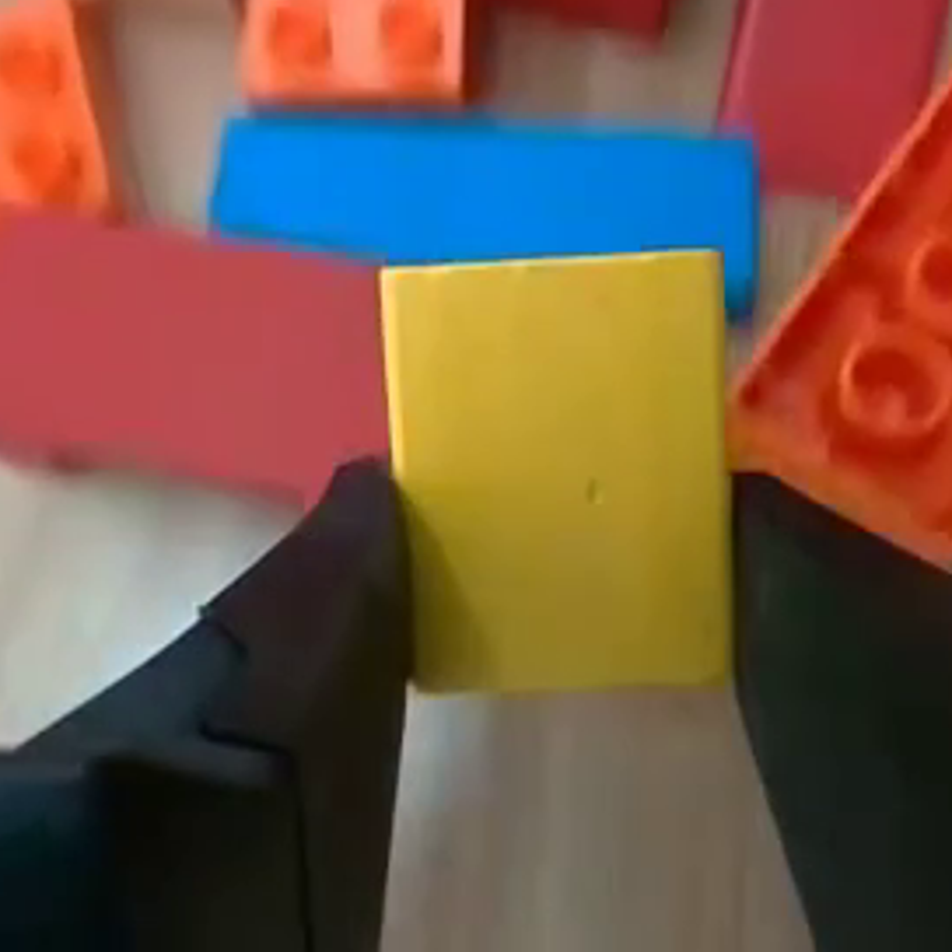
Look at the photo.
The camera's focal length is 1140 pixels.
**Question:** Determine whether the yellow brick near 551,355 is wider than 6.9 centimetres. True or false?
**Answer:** False.

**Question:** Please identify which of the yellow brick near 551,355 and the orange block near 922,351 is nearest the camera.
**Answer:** The yellow brick.

